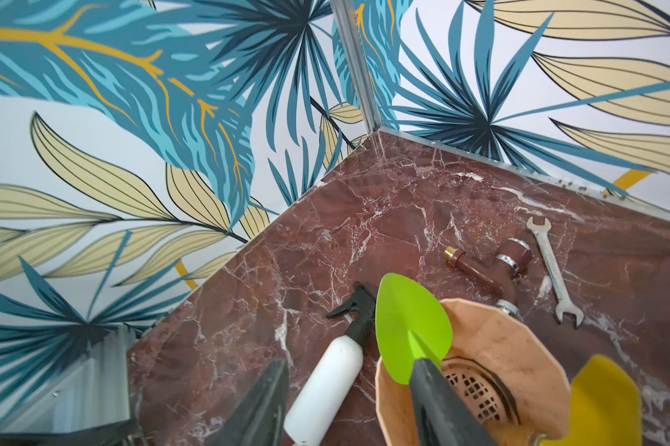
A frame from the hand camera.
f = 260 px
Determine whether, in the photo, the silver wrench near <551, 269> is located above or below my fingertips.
above
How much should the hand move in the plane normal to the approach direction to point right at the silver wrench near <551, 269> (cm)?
26.2 to the right / 11.0 down
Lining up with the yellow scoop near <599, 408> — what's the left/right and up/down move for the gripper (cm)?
12.0 to the right / 4.1 down
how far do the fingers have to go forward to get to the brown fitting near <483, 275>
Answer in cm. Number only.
21.6
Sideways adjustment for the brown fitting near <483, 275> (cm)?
17.6 to the right
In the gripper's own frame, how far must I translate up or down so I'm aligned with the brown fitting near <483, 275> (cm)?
12.1 down
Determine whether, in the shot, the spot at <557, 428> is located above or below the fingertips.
below
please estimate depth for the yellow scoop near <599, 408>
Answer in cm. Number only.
12.3
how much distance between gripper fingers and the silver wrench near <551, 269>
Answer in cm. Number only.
35.6
